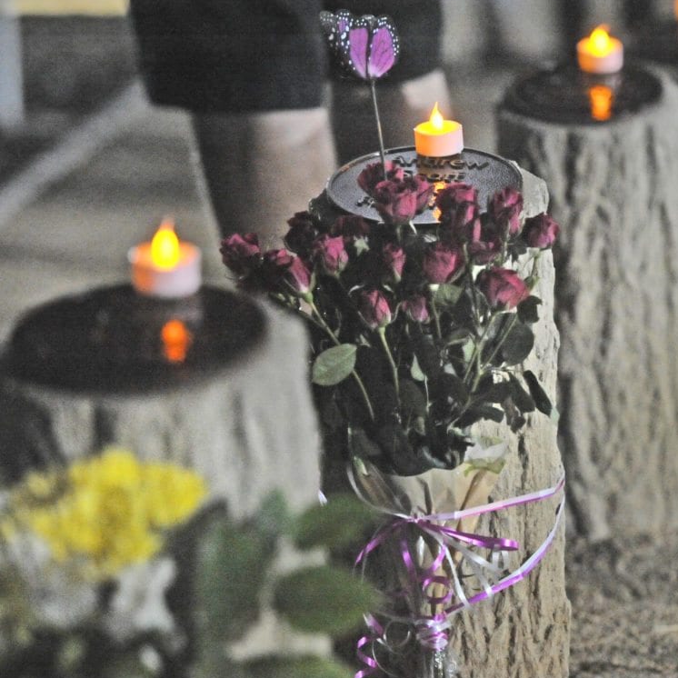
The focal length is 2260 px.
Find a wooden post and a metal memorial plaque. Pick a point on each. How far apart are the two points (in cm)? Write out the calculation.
Wooden post: pixel (617, 295), depth ≈ 195.9 cm
Metal memorial plaque: pixel (430, 170), depth ≈ 161.2 cm
Offset across the image ≈ 18.5 cm
Depth offset = 195.9 - 161.2 = 34.7 cm
Straight-line distance = √(offset across the image² + depth offset²) = √(18.5² + 34.7²) = 39.3 cm
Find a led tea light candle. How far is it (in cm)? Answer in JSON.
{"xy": [165, 265], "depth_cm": 136.0}
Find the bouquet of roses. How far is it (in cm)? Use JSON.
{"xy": [416, 363], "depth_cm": 150.0}
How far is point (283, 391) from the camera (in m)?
1.33
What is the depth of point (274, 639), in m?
1.35
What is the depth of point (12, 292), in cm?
251.2
